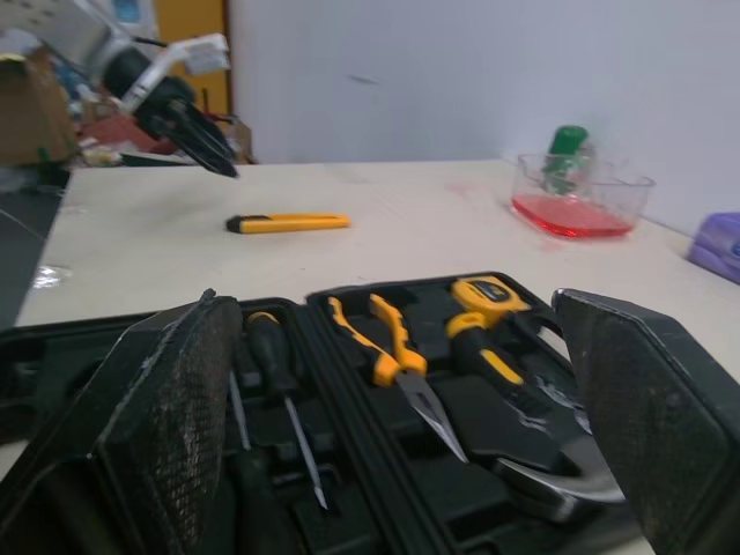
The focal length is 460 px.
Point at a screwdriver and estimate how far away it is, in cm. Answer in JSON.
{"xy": [266, 338], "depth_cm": 30.0}
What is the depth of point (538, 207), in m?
0.644
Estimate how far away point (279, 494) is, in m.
0.213
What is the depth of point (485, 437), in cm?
24.2
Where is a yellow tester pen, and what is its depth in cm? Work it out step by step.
Pixel: (258, 222)
Edges: (225, 225), (349, 220)
Size in the image = √((349 − 225)² + (225 − 220)²) = 124 px
Physical size ≈ 14.5 cm
Distance from the camera = focal length × physical size ÷ size in the image = 460 × 14.5 ÷ 124 = 53.8 cm
